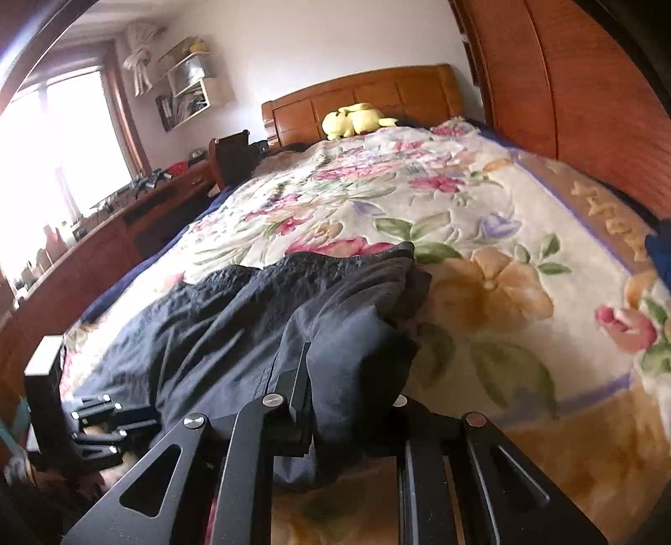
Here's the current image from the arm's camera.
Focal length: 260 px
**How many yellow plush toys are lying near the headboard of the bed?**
One

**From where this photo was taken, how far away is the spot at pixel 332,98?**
Around 155.2 centimeters.

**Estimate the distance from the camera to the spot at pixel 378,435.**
Its depth is about 7.6 centimeters.

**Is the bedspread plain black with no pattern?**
No, it is a light bedspread with a colourful floral pattern.

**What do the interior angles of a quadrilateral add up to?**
They add up to 360 degrees.

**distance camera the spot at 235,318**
Its depth is about 28.8 centimeters.

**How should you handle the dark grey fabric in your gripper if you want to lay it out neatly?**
Lift it gently by an edge and spread it slowly so it doesn't bunch up.

